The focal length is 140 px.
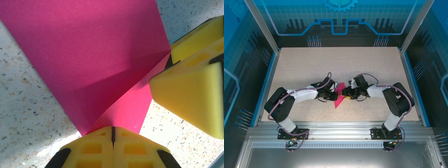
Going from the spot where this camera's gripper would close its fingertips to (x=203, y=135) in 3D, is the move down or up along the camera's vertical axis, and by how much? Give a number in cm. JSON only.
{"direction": "down", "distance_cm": 3.8}

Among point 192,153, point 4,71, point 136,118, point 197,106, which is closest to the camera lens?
point 197,106

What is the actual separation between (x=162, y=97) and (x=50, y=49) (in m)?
0.08

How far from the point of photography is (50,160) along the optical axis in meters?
0.05

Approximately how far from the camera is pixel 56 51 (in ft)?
0.32

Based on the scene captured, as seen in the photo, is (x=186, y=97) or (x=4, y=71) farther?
(x=4, y=71)

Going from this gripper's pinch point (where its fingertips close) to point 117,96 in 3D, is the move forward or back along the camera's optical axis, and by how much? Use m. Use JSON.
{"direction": "forward", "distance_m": 0.018}

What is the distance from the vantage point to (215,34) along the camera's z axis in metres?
0.10

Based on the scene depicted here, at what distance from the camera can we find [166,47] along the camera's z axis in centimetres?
10.9

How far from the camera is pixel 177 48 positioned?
0.11 m

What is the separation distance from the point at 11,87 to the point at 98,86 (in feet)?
0.20

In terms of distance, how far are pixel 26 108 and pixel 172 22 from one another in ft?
0.52

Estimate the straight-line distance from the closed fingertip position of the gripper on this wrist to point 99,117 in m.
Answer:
0.02

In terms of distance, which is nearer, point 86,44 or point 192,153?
point 86,44

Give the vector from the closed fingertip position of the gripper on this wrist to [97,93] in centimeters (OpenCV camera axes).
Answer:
(-1.3, -2.6, 1.5)

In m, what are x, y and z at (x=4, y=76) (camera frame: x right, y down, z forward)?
(-0.071, -0.005, 0.089)

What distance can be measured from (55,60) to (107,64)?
0.124 feet

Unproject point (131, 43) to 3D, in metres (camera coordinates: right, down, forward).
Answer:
(0.016, -0.032, 0.107)

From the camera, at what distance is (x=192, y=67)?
0.06m

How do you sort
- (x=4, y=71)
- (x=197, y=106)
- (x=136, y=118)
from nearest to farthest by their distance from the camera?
(x=197, y=106), (x=4, y=71), (x=136, y=118)

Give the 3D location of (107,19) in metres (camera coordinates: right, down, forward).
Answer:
(-0.004, -0.048, 0.101)

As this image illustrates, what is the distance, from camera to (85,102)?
0.11 metres

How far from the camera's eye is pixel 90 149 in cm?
7.0

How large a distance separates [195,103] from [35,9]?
10.9 centimetres

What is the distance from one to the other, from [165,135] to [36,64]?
0.491 feet

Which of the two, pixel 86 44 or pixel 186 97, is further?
pixel 86 44

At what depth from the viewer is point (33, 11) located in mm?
88
